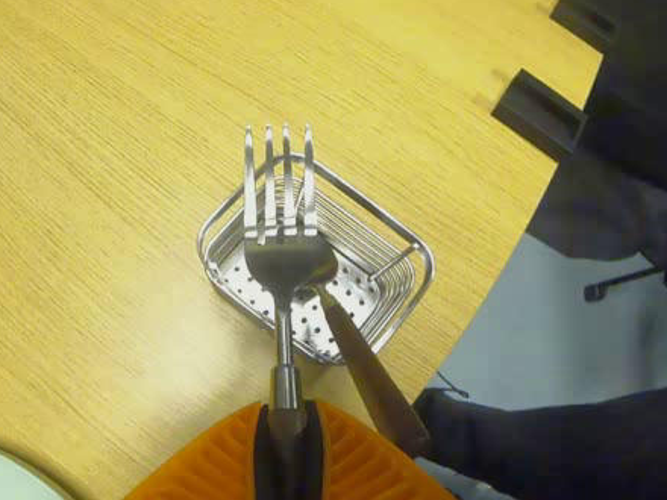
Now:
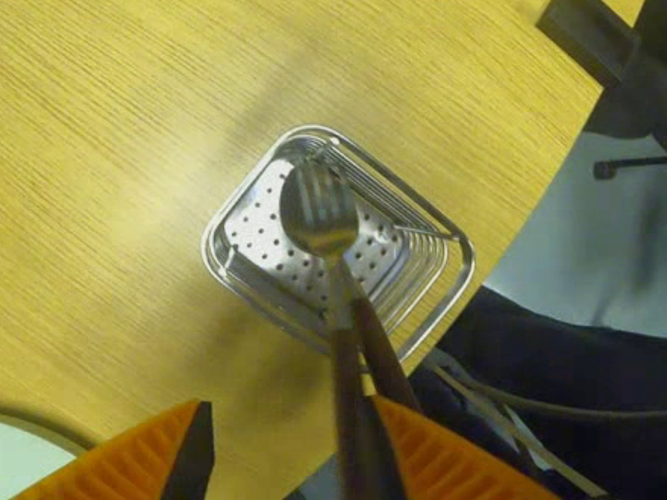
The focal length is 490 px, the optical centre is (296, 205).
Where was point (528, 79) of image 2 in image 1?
[486, 158]
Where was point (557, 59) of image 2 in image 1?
[511, 141]
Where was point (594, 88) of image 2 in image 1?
[548, 163]
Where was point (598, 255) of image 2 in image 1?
[595, 371]
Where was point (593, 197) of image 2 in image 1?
[586, 319]
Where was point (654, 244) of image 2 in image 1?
[651, 358]
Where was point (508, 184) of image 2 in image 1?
[474, 247]
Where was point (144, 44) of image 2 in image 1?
[160, 126]
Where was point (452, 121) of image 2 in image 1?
[420, 194]
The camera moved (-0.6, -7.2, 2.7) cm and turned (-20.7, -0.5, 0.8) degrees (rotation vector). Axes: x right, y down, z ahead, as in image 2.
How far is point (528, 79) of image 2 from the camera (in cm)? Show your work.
Same point in image 1: (486, 158)
Lens distortion: too large to triangulate
Depth ≈ 30.0 cm
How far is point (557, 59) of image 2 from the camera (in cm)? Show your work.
Same point in image 1: (511, 141)
Lens distortion: too large to triangulate
Depth ≈ 30.2 cm
